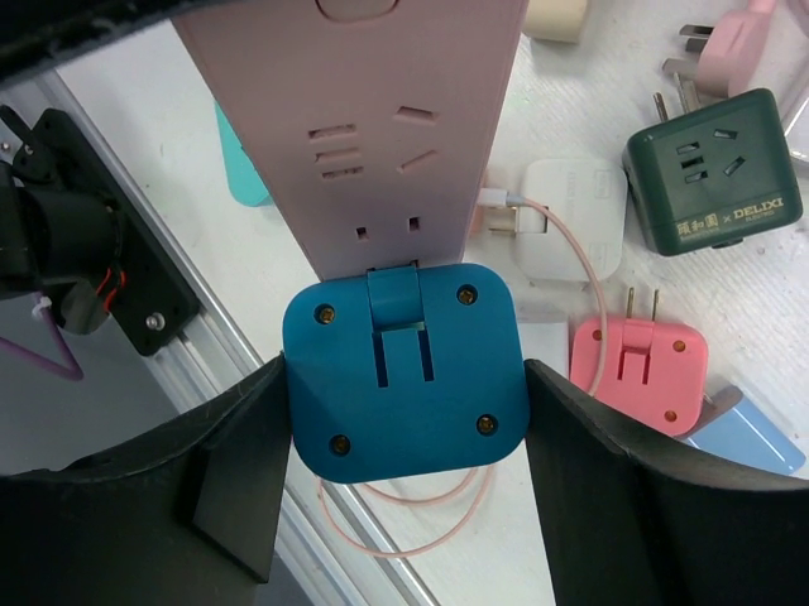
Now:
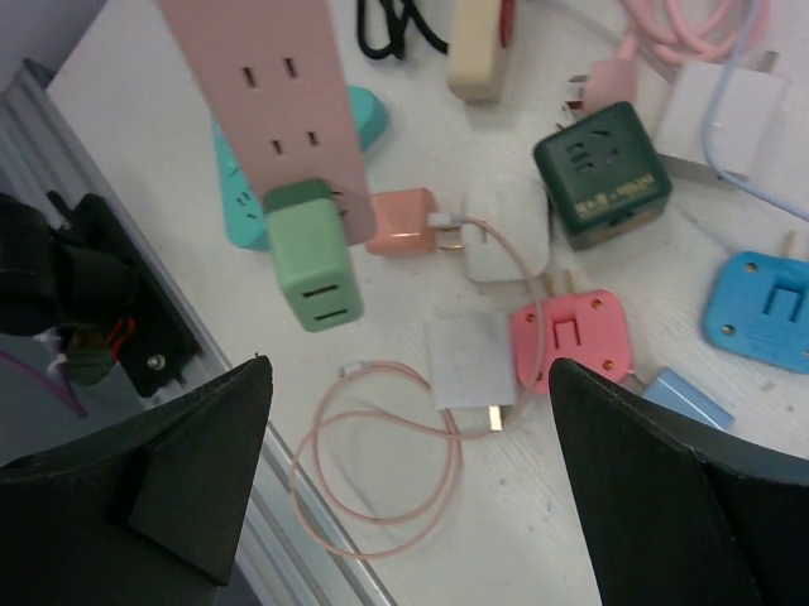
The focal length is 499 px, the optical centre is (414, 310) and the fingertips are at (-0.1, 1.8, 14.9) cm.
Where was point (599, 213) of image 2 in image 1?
[705, 237]
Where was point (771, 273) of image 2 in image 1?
out of view
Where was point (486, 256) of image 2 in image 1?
[544, 247]
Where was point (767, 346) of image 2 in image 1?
out of view
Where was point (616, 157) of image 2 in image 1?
[740, 167]
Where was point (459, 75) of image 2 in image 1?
[540, 14]
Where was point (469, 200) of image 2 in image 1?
[530, 175]
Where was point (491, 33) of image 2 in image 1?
out of view
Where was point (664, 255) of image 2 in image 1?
[754, 267]
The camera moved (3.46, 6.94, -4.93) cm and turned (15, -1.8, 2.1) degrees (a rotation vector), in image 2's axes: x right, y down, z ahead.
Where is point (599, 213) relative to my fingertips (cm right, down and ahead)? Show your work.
In image 1: (705, 237)
Lens distortion: small
Without the rotation = (705, 237) rotated by (-15, 1.8, -2.1) degrees = (724, 357)
Disparity in y = 357 - 213 = 144 px
Pixels from centre = 357 - 310 = 47 px
Depth = (focal length * move down - pixels from centre * move ahead) / disparity = (499 * 6.94 - 47 * (-4.93)) / 144 = (3463.06 - (-231.71)) / 144 = 3694.77 / 144 = 25.7 cm
Right of the camera = (x - centre x) * depth / focal length = (599 - 414) * 25.7 / 499 = 9.5 cm
Down from the camera = (y - centre y) * depth / focal length = (213 - 310) * 25.7 / 499 = -5.0 cm
Offset = (right, down, depth) - fingertips = (9.5, -5.0, 25.7) - (-0.1, 1.8, 14.9) = (9.6, -6.8, 10.8) cm
Between the fingers? no
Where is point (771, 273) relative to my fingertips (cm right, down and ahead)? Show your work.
In image 1: out of view, so can't triangulate
Depth by eye ~ 26.1 cm
Right of the camera ~ 19.0 cm
Down from the camera ~ -2.0 cm
Offset = (right, down, depth) - fingertips = (19.0, -2.0, 26.1) - (-0.1, 1.8, 14.9) = (19.1, -3.8, 11.2) cm
Between the fingers? no
